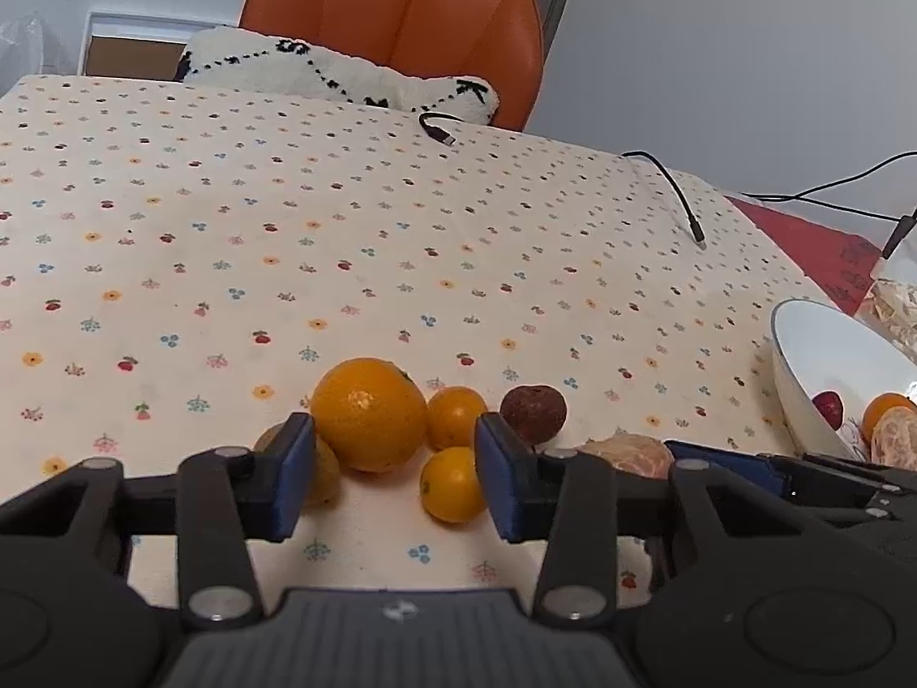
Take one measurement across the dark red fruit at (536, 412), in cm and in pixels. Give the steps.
Physical size ≈ 2.5 cm
Opposite edges: (512, 388), (557, 433)
Size in the image = √((557 − 512)² + (433 − 388)²) = 64 px
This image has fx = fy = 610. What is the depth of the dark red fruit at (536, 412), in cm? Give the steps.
Distance from the camera = focal length × physical size ÷ size in the image = 610 × 2.5 ÷ 64 = 23.8 cm
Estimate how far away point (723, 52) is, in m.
1.130
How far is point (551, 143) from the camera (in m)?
0.577
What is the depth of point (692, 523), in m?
0.074
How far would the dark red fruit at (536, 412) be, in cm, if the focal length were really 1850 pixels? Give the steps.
Distance from the camera = focal length × physical size ÷ size in the image = 1850 × 2.5 ÷ 64 = 72.3 cm
